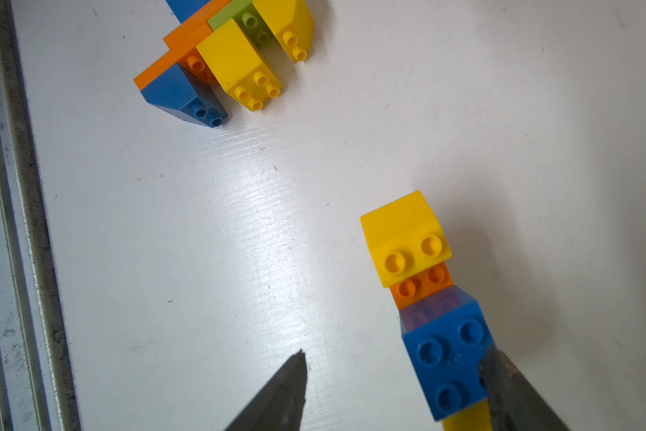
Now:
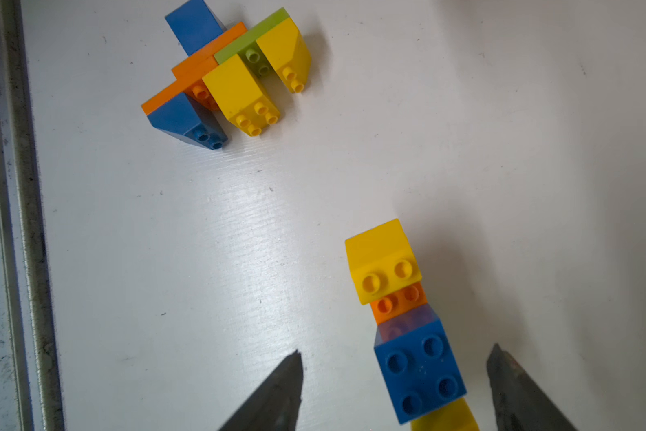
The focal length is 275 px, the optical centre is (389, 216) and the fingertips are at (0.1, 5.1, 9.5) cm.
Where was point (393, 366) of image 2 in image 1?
[426, 356]
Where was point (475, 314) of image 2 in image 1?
[502, 297]
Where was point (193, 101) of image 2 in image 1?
[188, 74]
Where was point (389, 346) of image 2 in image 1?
[419, 334]
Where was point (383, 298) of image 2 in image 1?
[406, 280]
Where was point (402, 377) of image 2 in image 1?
[436, 368]
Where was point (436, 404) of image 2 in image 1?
[477, 397]
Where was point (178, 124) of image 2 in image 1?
[174, 99]
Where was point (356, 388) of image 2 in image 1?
[370, 376]
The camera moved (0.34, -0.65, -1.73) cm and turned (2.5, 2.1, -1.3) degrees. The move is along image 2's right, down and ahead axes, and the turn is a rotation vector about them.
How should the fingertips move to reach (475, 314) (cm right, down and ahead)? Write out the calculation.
In image 1: (502, 297)
Lens distortion: small, but non-square pixels can throw off triangulation
Depth ≈ 21.6 cm
Right of the camera ≈ 6.7 cm
Down from the camera ≈ 7.2 cm
Offset = (right, down, depth) − fingertips = (6.7, 7.2, 21.6) − (0.1, 5.1, 9.5) = (6.6, 2.1, 12.1) cm
Between the fingers? no
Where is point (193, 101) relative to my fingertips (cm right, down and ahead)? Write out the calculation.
In image 1: (188, 74)
Lens distortion: small
Corrected for the turn = (188, 74) rotated by (-2.5, -2.1, 1.3) degrees = (180, 81)
Parallax in y = 81 − 101 = -20 px
Pixels from centre = 81 − 216 = -135 px
Depth = (focal length × move down − pixels from centre × move ahead) ÷ parallax = (275 × (-0.65) − (-135) × (-1.73)) ÷ (-20) = (-178.75 − 233.55) ÷ (-20) = -412.3 ÷ (-20) = 20.6 cm
Right of the camera ≈ -14.8 cm
Down from the camera ≈ -8.0 cm
Offset = (right, down, depth) − fingertips = (-14.8, -8.0, 20.6) − (0.1, 5.1, 9.5) = (-14.9, -13.1, 11.1) cm
Between the fingers? no
